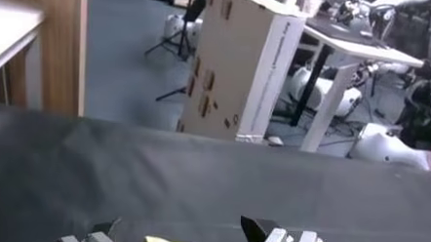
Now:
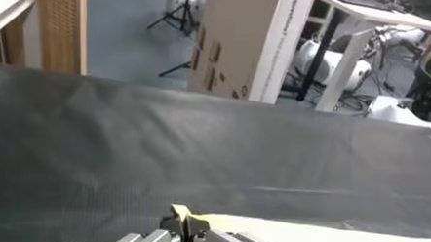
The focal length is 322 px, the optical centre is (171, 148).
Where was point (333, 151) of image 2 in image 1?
[305, 190]
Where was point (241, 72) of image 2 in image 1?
[233, 102]
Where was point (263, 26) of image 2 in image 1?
[253, 60]
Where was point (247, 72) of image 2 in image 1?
[238, 102]
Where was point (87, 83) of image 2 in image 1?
[83, 123]
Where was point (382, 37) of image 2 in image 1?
[370, 68]
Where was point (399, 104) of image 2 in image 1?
[387, 132]
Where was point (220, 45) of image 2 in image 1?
[214, 74]
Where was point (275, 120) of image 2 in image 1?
[253, 159]
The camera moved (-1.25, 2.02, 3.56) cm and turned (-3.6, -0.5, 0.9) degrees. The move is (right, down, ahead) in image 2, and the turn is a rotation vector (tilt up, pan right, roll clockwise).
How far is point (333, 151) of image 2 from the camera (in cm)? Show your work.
Same point in image 1: (305, 190)
Lens distortion: small
Without the rotation = (305, 190) rotated by (3.6, 0.5, -0.9) degrees = (308, 168)
Parallax in x = 308 - 333 = -25 px
Pixels from centre = 308 - 171 = 137 px
Depth = (focal length * move right - pixels from centre * move ahead) / parallax = (322 * (-1.25) - 137 * 3.56) / (-25) = (-402.5 - 487.72) / (-25) = -890.22 / (-25) = 35.6 cm
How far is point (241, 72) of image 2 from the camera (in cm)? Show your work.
Same point in image 1: (233, 102)
Lens distortion: small
Without the rotation = (233, 102) rotated by (3.6, 0.5, -0.9) degrees = (236, 80)
Parallax in y = 80 - 72 = 8 px, too small to triangulate
Estimated depth: about 119.5 cm
